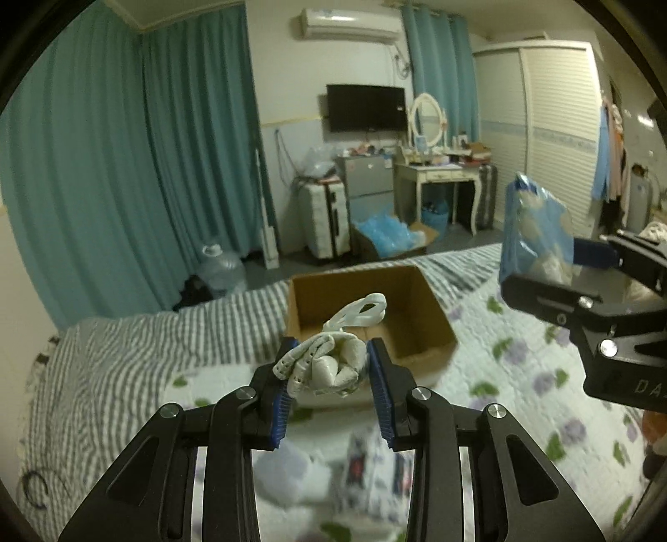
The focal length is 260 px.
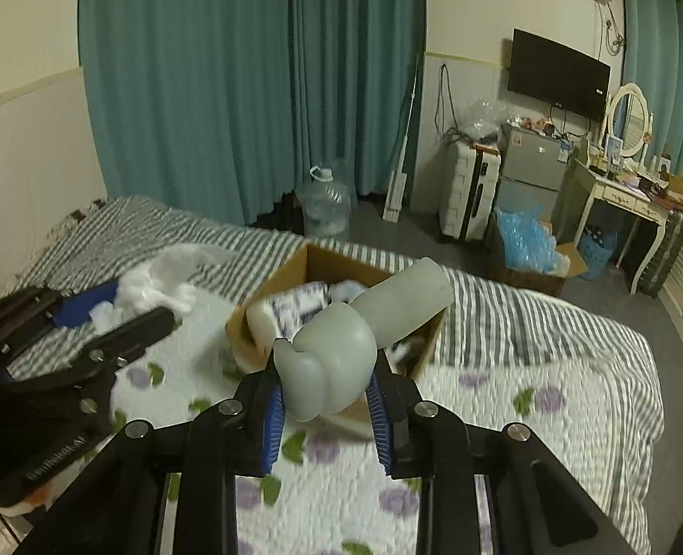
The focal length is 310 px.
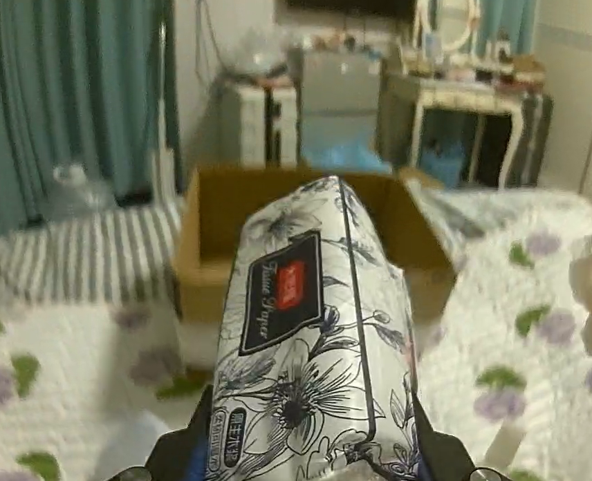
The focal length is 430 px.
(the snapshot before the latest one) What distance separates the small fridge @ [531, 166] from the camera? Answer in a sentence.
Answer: The camera's distance to the small fridge @ [531, 166] comes out to 1.41 meters.
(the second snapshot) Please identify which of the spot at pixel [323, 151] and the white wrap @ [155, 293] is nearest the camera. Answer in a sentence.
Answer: Checking the spot at pixel [323, 151] against the white wrap @ [155, 293], the one with less depth is the white wrap @ [155, 293].
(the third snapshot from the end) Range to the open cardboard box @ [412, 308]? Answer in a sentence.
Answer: The camera is separated from the open cardboard box @ [412, 308] by 0.44 meters.
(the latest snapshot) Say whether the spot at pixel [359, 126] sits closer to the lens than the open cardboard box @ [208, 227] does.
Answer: no
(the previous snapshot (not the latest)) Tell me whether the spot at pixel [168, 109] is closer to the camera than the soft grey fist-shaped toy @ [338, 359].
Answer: no
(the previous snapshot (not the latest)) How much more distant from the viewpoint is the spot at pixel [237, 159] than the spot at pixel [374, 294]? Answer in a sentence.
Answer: The camera's distance to the spot at pixel [237, 159] is greater than its distance to the spot at pixel [374, 294] by 1.46 meters.
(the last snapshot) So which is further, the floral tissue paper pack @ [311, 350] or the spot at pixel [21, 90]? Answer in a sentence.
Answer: Of the pair the floral tissue paper pack @ [311, 350] and the spot at pixel [21, 90], the one farther out is the spot at pixel [21, 90].
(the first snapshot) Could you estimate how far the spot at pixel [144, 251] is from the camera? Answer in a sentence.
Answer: The scene depth at the spot at pixel [144, 251] is 1.29 meters.
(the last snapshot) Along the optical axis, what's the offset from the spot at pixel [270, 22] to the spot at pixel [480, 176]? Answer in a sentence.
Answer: The additional distance from the camera to the spot at pixel [480, 176], beyond the spot at pixel [270, 22], is 0.58 meters.
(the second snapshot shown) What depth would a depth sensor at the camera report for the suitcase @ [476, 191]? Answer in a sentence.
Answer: Seen from the camera, the suitcase @ [476, 191] lies at a depth of 1.57 meters.
